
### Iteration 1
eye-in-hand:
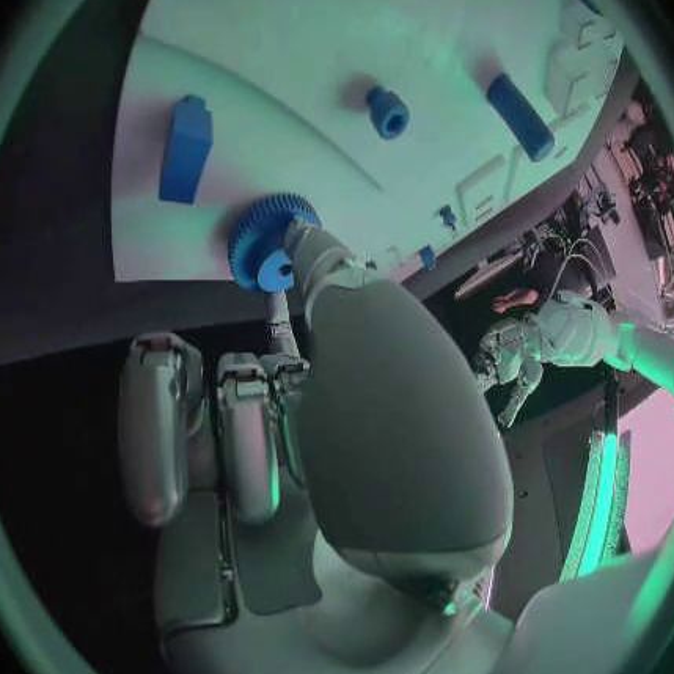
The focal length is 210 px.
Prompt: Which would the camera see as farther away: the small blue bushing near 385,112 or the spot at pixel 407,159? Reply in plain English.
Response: The spot at pixel 407,159 is farther.

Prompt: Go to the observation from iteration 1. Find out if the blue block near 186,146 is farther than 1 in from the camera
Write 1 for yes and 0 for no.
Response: 1


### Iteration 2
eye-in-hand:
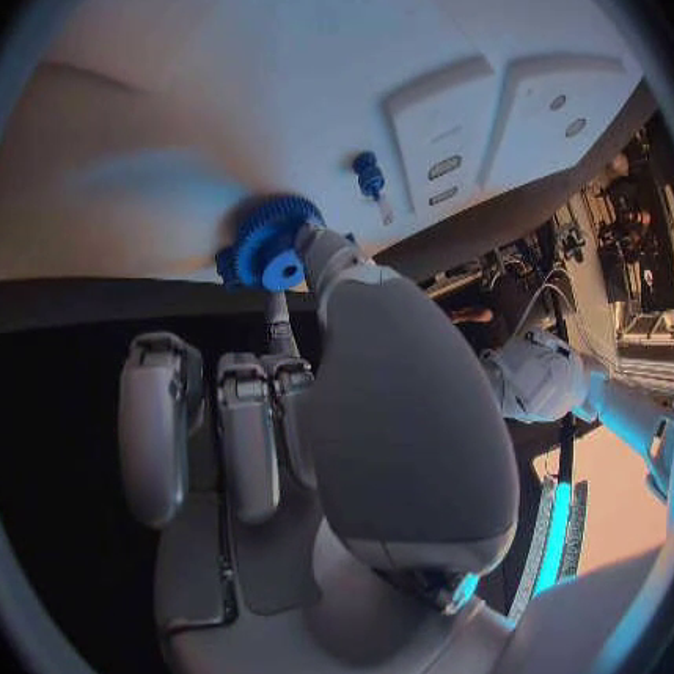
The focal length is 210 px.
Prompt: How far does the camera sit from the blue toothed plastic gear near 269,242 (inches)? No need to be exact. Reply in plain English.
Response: It's about 5 in away.

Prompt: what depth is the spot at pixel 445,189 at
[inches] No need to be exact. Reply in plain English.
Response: Roughly 5 in.


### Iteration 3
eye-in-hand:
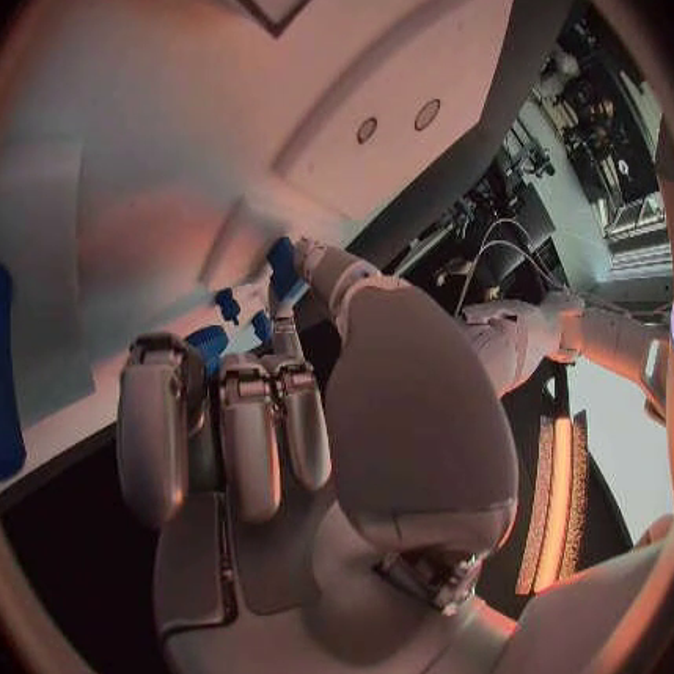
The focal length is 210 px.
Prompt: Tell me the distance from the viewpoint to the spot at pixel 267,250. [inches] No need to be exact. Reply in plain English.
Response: Maybe 5 in.

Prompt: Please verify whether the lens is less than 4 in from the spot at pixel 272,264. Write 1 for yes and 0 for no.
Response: 0

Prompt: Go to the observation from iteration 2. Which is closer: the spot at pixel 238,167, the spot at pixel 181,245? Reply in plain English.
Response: That's the spot at pixel 238,167.

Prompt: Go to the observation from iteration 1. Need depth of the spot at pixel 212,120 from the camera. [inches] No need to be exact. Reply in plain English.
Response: The depth is 2 in.

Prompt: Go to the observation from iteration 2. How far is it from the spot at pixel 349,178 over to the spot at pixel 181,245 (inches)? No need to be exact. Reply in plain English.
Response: Best guess: 4 in.

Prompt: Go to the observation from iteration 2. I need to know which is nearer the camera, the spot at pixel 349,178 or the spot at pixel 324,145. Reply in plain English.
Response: Should be the spot at pixel 324,145.

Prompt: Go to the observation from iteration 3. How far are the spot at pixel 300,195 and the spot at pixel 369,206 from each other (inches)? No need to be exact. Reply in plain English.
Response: roughly 3 in

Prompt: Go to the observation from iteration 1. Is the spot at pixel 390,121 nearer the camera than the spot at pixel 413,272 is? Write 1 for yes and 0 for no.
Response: 1

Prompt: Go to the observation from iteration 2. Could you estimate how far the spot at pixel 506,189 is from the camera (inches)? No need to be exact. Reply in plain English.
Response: Looks like 6 in.

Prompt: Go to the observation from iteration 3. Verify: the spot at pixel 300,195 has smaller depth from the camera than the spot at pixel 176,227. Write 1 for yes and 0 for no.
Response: 0

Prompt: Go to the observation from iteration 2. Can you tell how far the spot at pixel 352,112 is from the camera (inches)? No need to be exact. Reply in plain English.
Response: Looks like 3 in.

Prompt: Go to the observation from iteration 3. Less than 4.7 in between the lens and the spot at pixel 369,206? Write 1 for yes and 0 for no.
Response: 0

